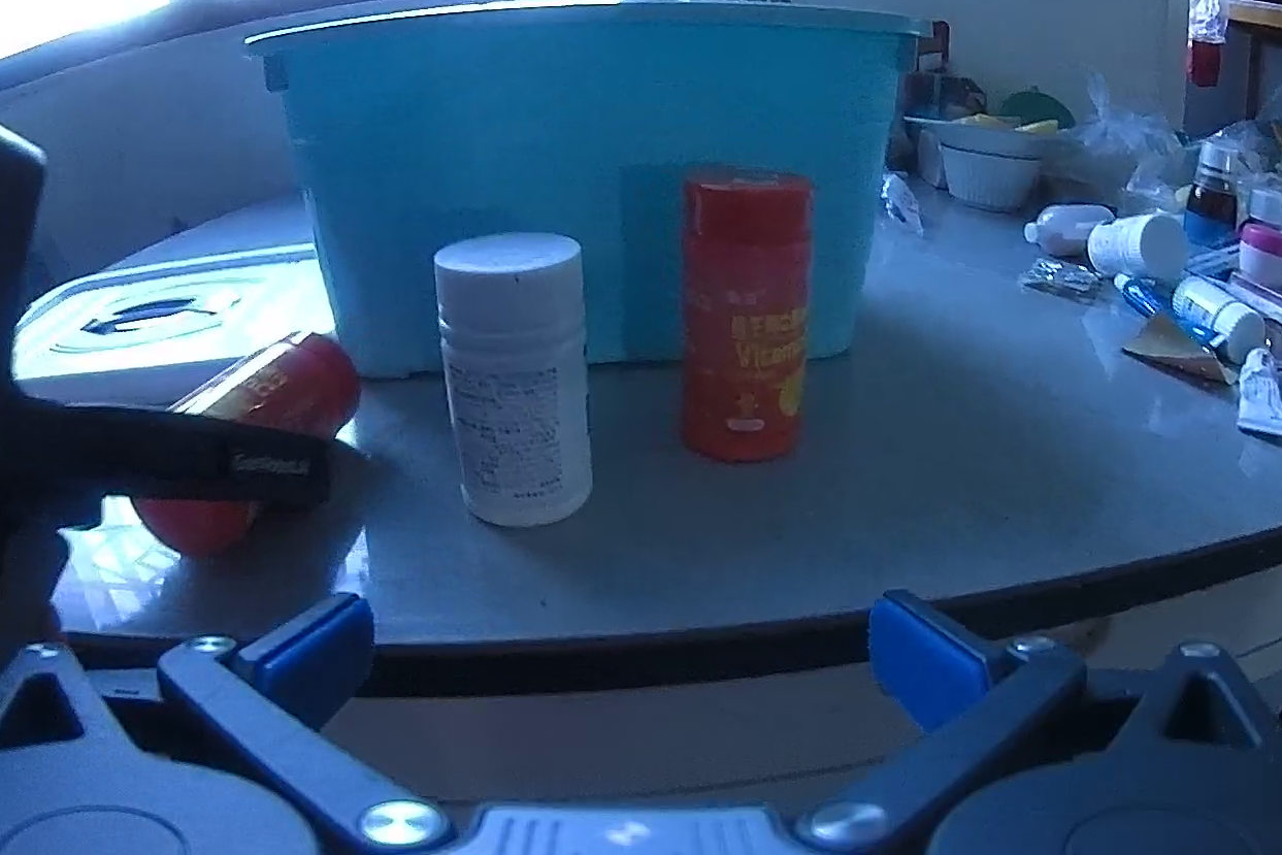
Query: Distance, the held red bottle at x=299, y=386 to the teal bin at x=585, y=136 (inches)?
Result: 6.2 inches.
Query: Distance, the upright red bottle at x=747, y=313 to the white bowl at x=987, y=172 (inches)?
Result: 23.4 inches.
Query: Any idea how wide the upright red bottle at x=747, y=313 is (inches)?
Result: 1.8 inches.
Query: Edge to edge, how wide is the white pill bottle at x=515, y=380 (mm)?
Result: 47 millimetres.
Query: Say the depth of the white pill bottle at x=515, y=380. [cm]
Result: 23.9 centimetres.
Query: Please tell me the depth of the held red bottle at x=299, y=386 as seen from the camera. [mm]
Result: 275 millimetres.
